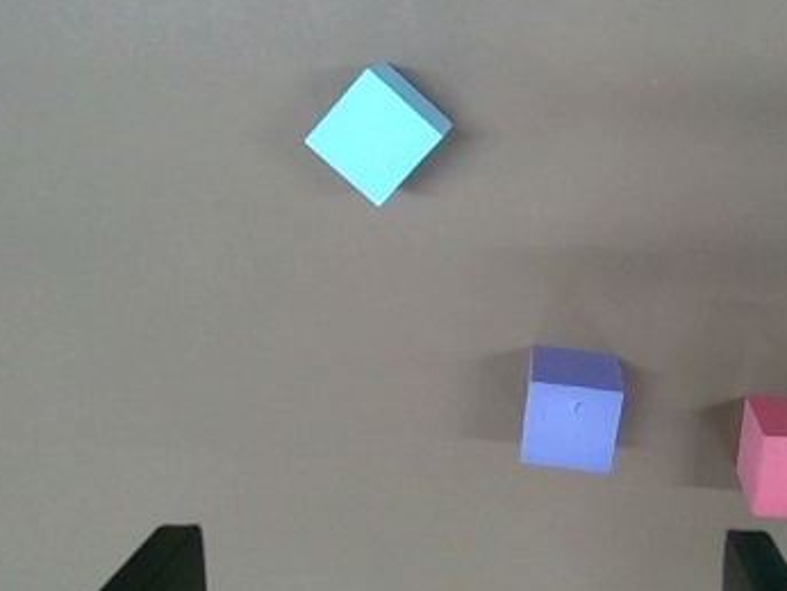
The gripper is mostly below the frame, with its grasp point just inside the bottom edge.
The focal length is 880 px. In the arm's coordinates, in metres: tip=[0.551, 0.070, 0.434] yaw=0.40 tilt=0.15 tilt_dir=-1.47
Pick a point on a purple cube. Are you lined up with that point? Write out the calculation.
Purple cube: at (574, 387)
Going straight down, the gripper lands at: (530, 192)
Offset right in the picture ≈ 0.027 m
Offset up in the picture ≈ -0.119 m
Picture right, in the arm's axes = (cos(yaw), sin(yaw)) = (cos(0.40), sin(0.40)) = (0.921, 0.389)
Picture up, in the arm's axes = (-sin(yaw), cos(yaw)) = (-0.389, 0.921)
Move = offset right · picture right + offset up · picture up = 0.027 · (0.921, 0.389) + (-0.119) · (-0.389, 0.921) = (0.071, -0.099) m
Target = tip + move = (0.551, 0.070) + (0.071, -0.099) = (0.622, -0.029) m
Length of the move = √(0.071² + (-0.099)²) = 0.122 m
Lined up (within 0.02 m)? 0.122 ≥ 0.02, so no
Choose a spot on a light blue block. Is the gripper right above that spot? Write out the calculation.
Light blue block: at (383, 126)
Going straight down, the gripper lands at: (530, 192)
Offset right in the picture ≈ -0.084 m
Offset up in the picture ≈ 0.052 m
Picture right, in the arm's axes = (cos(yaw), sin(yaw)) = (cos(0.40), sin(0.40)) = (0.921, 0.389)
Picture up, in the arm's axes = (-sin(yaw), cos(yaw)) = (-0.389, 0.921)
Move = offset right · picture right + offset up · picture up = -0.084 · (0.921, 0.389) + 0.052 · (-0.389, 0.921) = (-0.098, 0.015) m
Target = tip + move = (0.551, 0.070) + (-0.098, 0.015) = (0.453, 0.085) m
Length of the move = √((-0.098)² + 0.015²) = 0.099 m
Lined up (within 0.02 m)? 0.099 ≥ 0.02, so no
